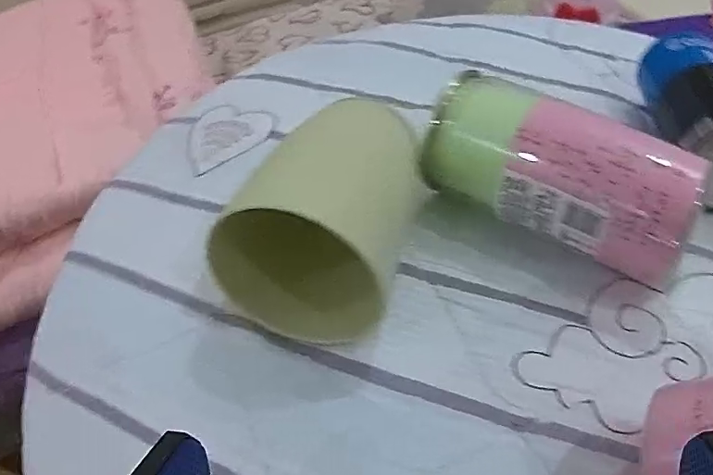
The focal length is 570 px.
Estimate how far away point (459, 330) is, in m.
0.252
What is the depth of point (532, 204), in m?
0.255
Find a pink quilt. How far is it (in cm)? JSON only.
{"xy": [80, 66], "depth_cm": 79.1}
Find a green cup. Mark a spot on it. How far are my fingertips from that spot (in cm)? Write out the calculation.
Where the fingertips would meet: at (438, 421), depth: about 13.1 cm
Green cup: at (306, 245), depth: about 26.7 cm
Ahead = object depth - fingertip depth = 26.7 - 13.1 = 13.6 cm
Right of the fingertips: about -6.3 cm
Down from the fingertips: about -4.8 cm
Total distance = sqrt(ahead^2 + right^2 + down^2) = sqrt(13.6^2 + (-6.3)^2 + (-4.8)^2) = 15.7 cm
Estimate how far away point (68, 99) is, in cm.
71.9
